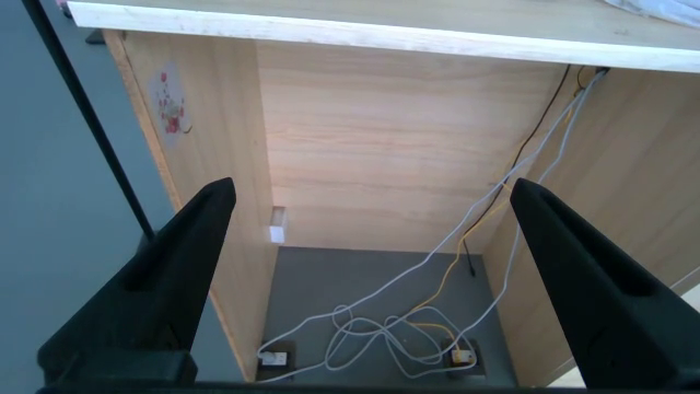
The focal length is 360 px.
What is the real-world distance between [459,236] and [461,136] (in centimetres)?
41.1

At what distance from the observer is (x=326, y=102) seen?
859 millimetres

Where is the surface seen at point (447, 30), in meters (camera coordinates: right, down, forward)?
(0.063, -0.121, 0.244)

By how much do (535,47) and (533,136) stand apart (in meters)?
0.768

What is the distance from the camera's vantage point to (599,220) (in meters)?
0.775

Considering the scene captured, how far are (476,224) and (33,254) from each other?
4.541 feet

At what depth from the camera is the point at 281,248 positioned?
124.0 centimetres

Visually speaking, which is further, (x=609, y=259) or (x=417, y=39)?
(x=417, y=39)

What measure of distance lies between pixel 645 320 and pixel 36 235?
1.487m

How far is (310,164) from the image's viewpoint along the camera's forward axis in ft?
3.260

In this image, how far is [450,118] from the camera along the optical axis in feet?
2.961

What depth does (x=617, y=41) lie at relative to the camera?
0.839 feet

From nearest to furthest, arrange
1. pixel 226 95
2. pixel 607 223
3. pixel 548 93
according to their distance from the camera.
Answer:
pixel 226 95 < pixel 607 223 < pixel 548 93

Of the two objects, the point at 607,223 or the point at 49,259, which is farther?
the point at 49,259

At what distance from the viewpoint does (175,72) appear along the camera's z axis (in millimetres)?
347

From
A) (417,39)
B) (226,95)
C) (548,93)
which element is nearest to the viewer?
(417,39)

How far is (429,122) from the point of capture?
90.6cm

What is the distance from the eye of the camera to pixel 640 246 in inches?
26.80

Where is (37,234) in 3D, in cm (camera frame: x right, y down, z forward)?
(-98.4, 7.2, 113.1)

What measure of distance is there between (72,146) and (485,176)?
51.58 inches

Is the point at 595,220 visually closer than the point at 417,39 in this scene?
No

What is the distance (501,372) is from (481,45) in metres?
1.068

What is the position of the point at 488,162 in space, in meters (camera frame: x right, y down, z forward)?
(0.371, -0.132, 1.009)
